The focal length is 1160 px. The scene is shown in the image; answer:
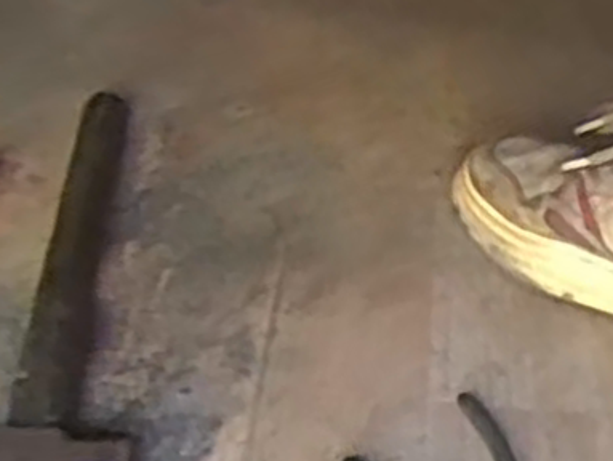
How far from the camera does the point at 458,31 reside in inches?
43.56

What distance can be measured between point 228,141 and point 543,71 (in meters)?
0.335

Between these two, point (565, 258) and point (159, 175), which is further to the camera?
point (159, 175)

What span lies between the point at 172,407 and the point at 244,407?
4.3 cm

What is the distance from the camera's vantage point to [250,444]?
0.694m

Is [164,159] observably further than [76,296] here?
Yes

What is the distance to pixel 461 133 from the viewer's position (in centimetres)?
93.2

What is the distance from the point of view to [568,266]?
2.487 ft

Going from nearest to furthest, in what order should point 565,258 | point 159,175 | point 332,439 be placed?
point 332,439 → point 565,258 → point 159,175

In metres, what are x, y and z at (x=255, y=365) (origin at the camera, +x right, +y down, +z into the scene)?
(-0.032, 0.085, 0.740)

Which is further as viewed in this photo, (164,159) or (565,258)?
(164,159)

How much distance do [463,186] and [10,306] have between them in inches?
12.46

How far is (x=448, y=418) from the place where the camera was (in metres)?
0.696

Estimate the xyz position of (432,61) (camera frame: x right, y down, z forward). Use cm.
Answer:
(11.7, -15.6, 107.3)

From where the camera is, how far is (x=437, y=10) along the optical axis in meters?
1.119

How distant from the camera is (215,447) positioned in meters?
0.687

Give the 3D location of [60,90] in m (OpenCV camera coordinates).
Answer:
(-0.209, -0.119, 1.015)

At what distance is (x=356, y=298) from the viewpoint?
0.779m

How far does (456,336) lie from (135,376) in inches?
8.09

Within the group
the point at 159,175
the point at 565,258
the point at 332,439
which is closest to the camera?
the point at 332,439

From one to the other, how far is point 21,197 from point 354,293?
27.5 centimetres

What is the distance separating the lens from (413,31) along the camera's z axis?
3.585 feet

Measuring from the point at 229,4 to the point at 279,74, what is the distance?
0.500ft
